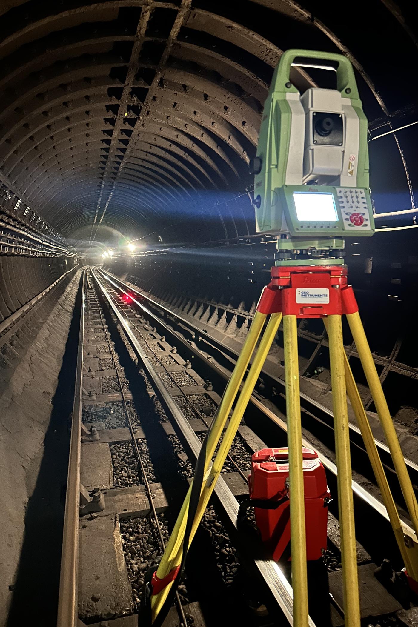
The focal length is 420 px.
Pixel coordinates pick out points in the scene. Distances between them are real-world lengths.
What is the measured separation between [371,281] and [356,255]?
47 cm

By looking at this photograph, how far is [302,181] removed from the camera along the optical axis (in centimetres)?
222

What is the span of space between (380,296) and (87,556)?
199 inches

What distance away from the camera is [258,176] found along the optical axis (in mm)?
2355

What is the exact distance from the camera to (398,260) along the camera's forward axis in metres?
5.59

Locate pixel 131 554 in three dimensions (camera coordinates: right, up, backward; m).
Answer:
(-0.65, -2.01, -3.46)

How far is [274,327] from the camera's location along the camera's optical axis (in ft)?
7.12

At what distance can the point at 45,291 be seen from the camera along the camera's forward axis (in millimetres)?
15789

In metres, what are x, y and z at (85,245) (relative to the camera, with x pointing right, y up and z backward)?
(-18.05, 9.97, -60.78)

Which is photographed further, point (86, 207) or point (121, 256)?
point (121, 256)

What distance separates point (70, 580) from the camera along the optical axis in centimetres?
284

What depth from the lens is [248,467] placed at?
16.1ft

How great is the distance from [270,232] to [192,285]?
47.5ft

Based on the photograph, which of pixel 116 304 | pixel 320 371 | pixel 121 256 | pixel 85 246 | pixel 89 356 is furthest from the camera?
pixel 85 246

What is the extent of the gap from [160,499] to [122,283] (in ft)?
111

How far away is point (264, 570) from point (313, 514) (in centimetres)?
49

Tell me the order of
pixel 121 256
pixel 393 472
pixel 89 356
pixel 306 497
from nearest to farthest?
pixel 306 497
pixel 393 472
pixel 89 356
pixel 121 256

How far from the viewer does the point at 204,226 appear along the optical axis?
48.2 ft

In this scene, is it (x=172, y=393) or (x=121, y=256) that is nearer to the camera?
(x=172, y=393)

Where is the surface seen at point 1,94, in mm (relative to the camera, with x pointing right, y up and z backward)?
(-3307, 3483, -6621)

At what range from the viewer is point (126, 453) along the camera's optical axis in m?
5.27

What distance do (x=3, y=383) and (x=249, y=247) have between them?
21.9 feet
